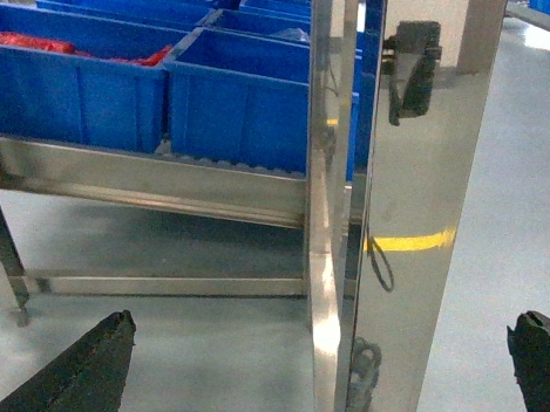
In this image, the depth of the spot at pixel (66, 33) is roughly 1093 mm.
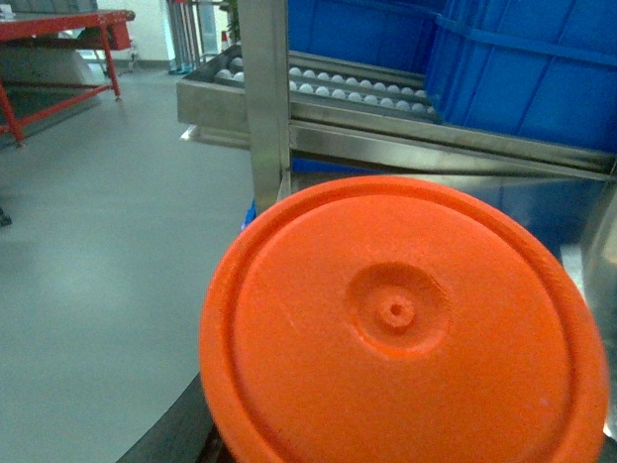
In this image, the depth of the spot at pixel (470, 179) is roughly 657 mm.
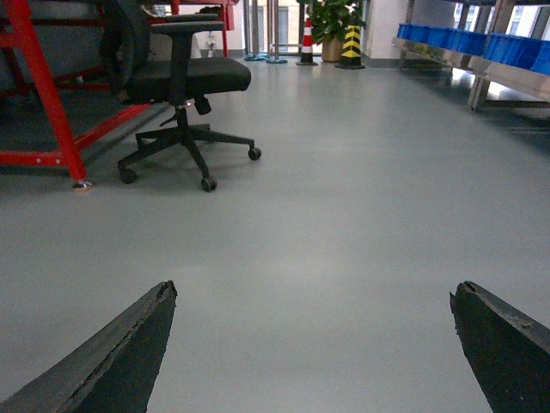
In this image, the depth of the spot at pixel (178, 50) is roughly 1188 mm.
